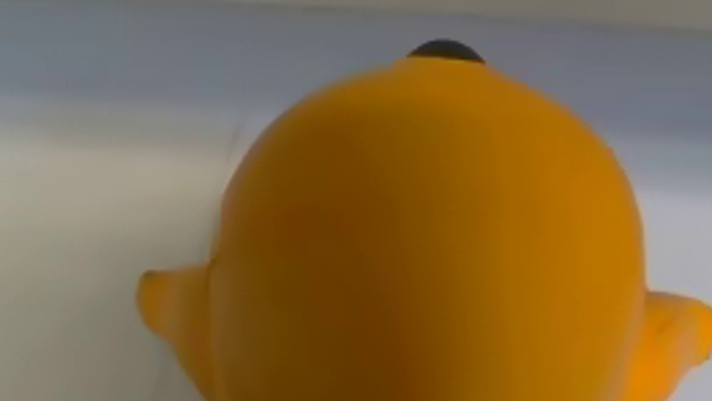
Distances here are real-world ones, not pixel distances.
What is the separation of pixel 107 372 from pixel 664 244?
0.140 metres

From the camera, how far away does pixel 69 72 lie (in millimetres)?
272

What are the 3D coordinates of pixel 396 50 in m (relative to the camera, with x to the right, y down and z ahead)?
(0.013, -0.045, 0.267)

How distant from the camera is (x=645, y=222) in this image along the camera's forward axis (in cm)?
22.4

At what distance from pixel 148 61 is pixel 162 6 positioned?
0.025 meters

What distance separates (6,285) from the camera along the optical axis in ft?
0.743

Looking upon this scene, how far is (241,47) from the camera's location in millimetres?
273

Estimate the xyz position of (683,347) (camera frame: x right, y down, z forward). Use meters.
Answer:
(0.052, 0.024, 0.140)

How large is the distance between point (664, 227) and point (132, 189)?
0.463 feet

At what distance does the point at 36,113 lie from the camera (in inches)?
10.33

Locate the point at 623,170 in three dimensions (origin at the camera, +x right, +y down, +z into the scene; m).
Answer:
(0.071, -0.008, 0.234)

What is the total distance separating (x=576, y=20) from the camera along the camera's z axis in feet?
0.877

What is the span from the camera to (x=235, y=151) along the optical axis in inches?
9.80

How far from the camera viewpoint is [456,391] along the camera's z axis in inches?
2.99

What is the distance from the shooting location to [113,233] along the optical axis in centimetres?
23.4
